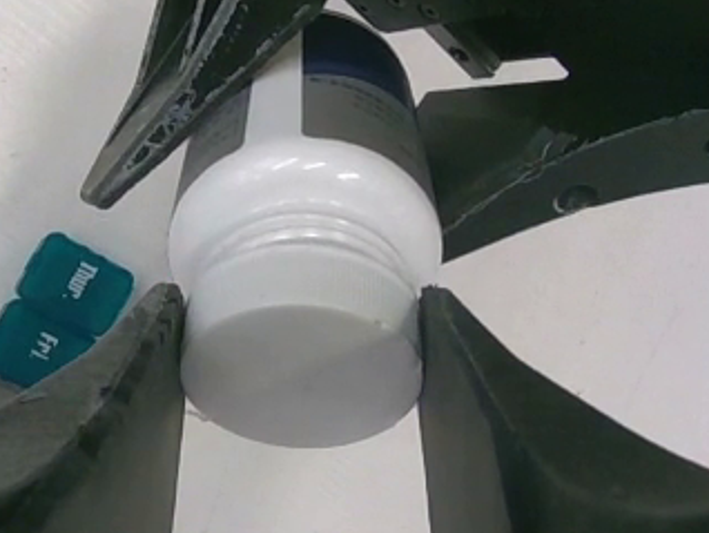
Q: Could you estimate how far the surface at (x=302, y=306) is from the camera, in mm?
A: Roughly 127 mm from the viewpoint.
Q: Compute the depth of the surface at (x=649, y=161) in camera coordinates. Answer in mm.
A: About 170 mm from the camera.
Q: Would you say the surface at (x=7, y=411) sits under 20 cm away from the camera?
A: Yes.
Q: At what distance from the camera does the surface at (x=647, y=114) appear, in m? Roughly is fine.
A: That's 0.16 m.
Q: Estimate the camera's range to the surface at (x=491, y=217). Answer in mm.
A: 188 mm or so.
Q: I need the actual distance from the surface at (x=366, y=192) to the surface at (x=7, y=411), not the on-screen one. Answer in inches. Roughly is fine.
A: Just about 3 in.
